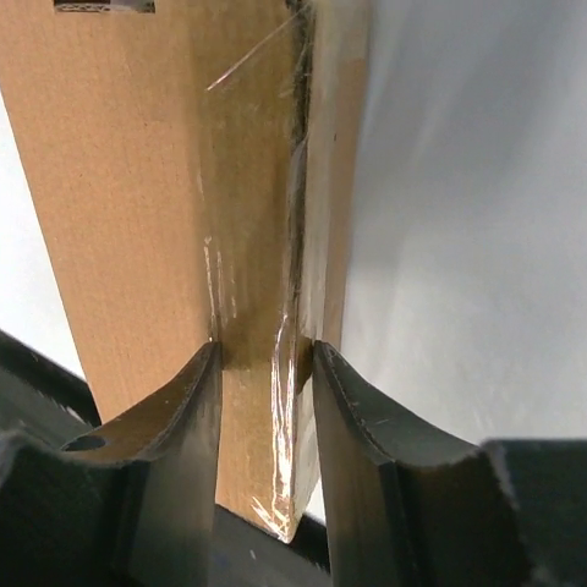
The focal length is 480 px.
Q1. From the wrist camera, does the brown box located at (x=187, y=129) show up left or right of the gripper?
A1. left

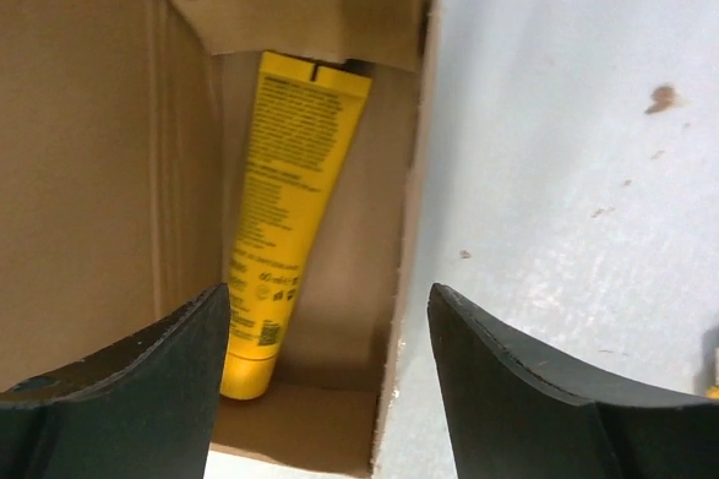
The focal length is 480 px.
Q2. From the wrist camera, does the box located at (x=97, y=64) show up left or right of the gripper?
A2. left

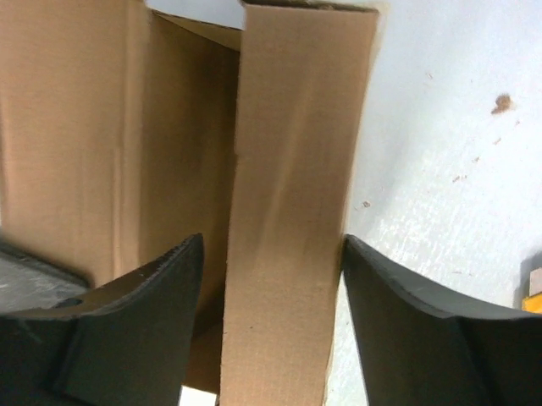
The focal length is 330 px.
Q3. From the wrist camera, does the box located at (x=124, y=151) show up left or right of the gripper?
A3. left

